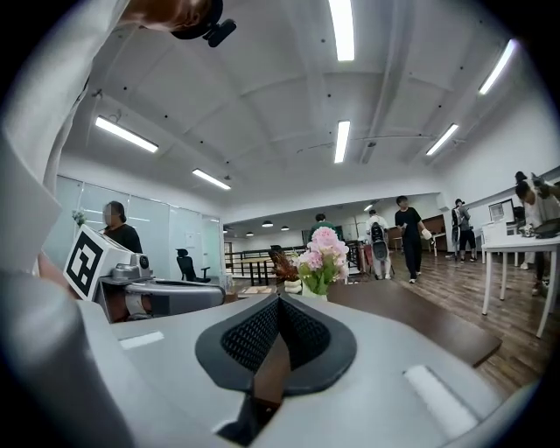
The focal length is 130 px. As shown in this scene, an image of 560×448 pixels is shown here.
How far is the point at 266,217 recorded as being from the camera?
14.754 ft

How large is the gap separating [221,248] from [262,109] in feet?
14.130

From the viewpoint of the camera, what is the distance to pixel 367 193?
3425 millimetres

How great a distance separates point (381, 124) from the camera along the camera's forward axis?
78.88 inches

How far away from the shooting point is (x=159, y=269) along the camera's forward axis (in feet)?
7.750

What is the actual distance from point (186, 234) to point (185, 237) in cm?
9.9

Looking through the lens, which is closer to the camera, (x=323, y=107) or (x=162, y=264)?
(x=323, y=107)

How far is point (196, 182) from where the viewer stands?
3834mm

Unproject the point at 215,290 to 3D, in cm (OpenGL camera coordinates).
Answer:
(-7.1, -6.9, -12.8)

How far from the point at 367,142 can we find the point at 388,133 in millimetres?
614

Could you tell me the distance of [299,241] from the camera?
512.0 centimetres

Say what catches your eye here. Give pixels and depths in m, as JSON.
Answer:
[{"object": "flowers", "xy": [321, 250], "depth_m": 0.275}]

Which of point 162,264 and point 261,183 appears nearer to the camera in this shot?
point 162,264

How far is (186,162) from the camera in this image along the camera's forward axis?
304.3 cm

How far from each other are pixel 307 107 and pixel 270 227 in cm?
436.9

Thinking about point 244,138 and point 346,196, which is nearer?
point 244,138

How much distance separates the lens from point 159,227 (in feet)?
8.436

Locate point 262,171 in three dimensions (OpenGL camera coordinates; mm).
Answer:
(-577, 1850, -4191)
